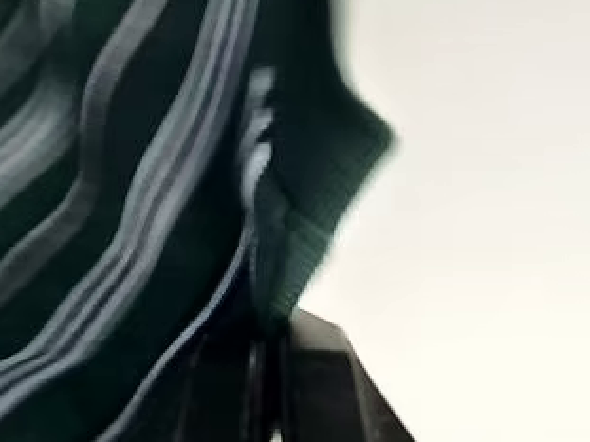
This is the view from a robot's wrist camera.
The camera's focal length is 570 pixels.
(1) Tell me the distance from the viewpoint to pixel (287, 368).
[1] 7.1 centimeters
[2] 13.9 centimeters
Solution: 1
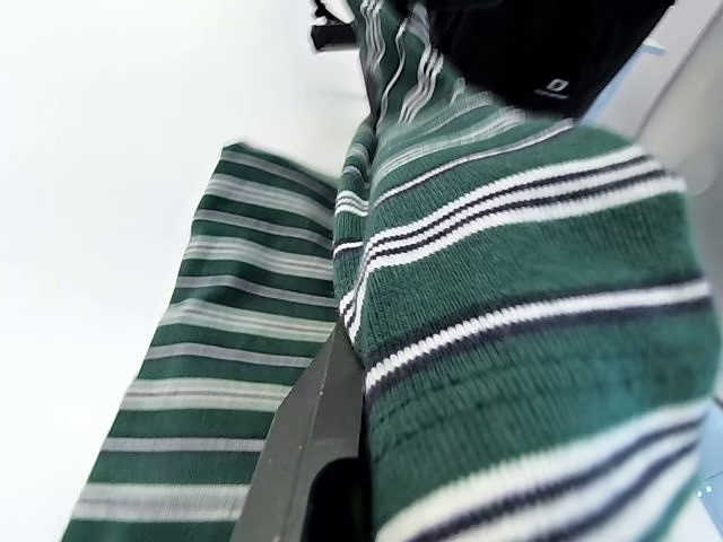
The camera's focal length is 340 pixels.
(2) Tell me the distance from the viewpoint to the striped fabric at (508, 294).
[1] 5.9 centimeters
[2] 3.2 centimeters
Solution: 1
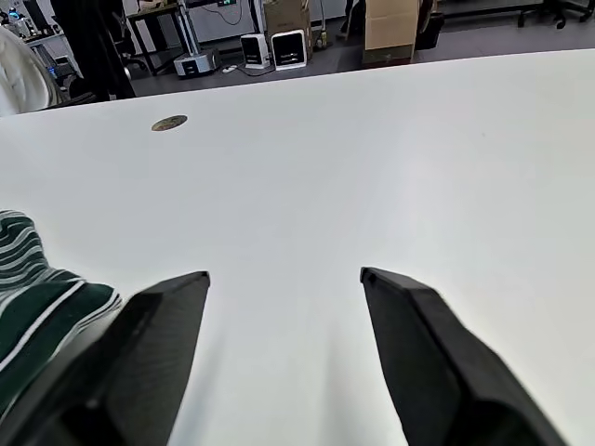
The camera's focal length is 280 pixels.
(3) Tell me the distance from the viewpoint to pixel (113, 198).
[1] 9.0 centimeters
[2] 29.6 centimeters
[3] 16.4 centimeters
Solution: 2
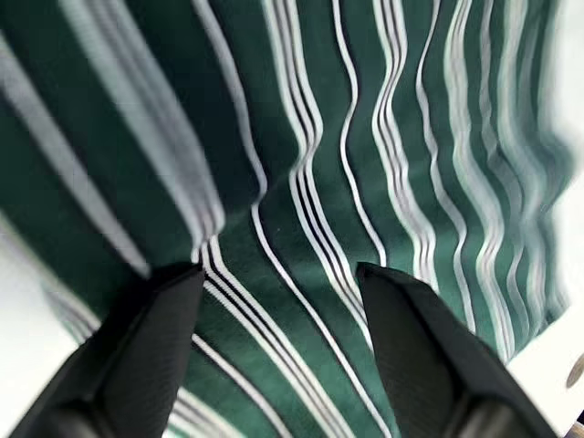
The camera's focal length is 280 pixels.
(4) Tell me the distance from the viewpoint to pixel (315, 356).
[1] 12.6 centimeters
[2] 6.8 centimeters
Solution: 1
